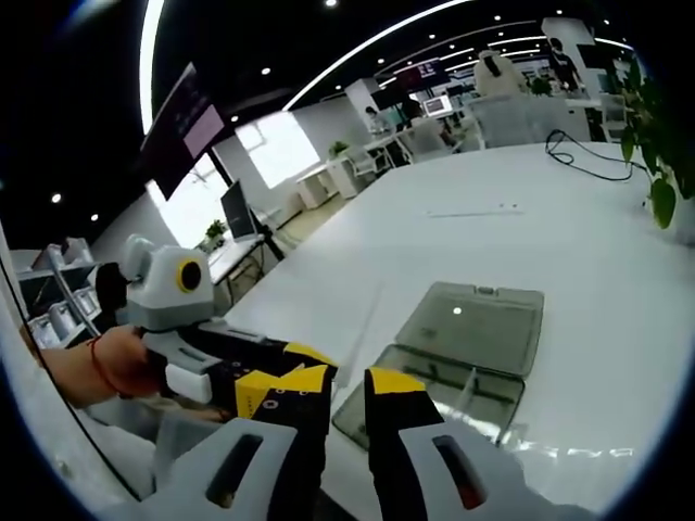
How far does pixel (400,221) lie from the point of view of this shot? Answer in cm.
60.8 cm
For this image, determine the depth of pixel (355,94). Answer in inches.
182.0 in
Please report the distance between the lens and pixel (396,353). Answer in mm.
248 mm
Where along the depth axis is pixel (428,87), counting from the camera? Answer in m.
1.896 m
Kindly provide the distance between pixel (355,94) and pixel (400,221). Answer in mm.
5807 mm
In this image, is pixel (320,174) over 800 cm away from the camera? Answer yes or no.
no
